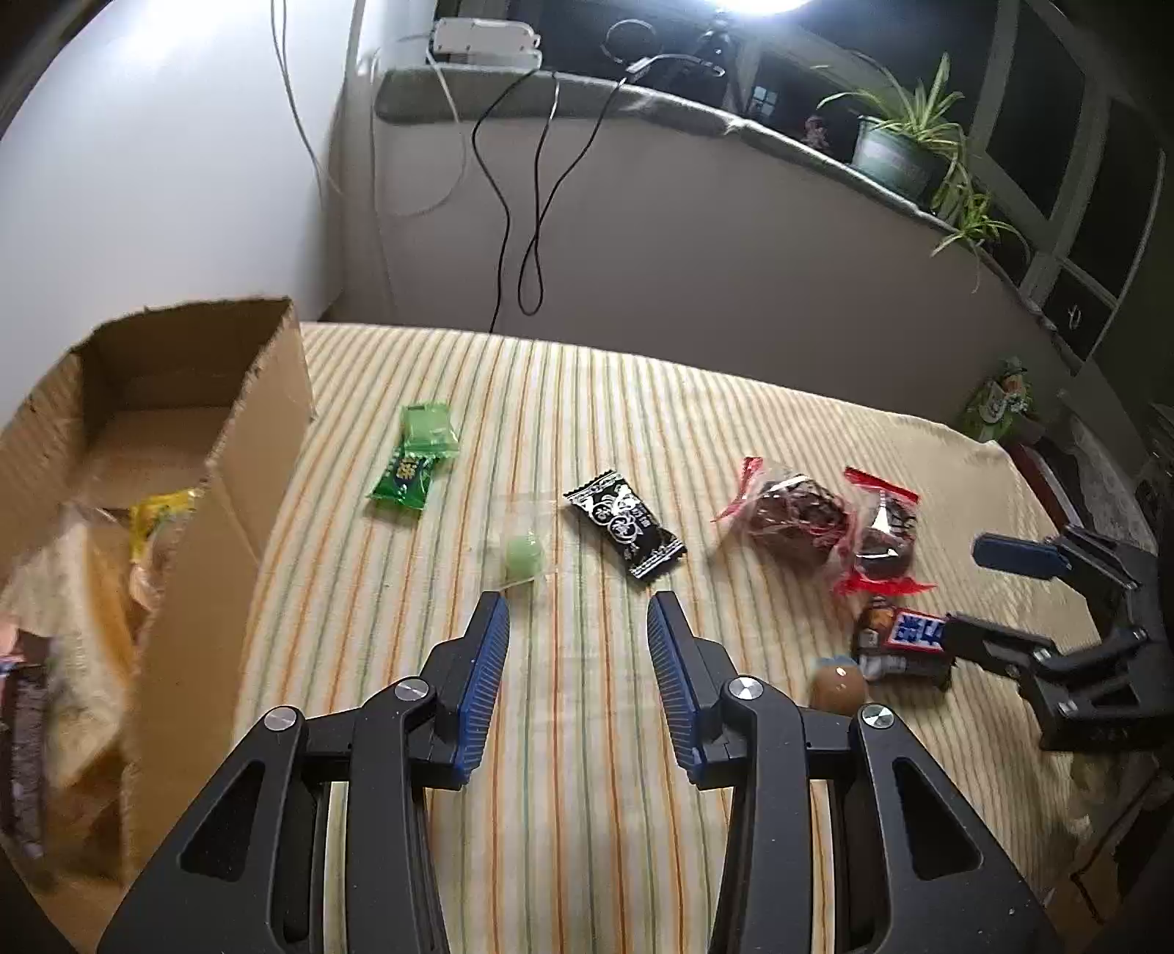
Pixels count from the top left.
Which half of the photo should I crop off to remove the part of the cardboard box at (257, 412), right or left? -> Left
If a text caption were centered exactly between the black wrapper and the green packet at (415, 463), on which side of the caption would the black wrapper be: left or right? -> Right
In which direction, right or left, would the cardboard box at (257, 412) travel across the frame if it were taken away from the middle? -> Left
